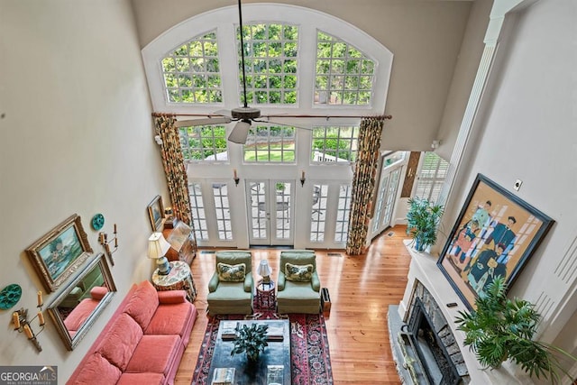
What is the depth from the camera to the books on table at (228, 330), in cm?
439.1
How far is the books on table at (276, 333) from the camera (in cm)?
438.3
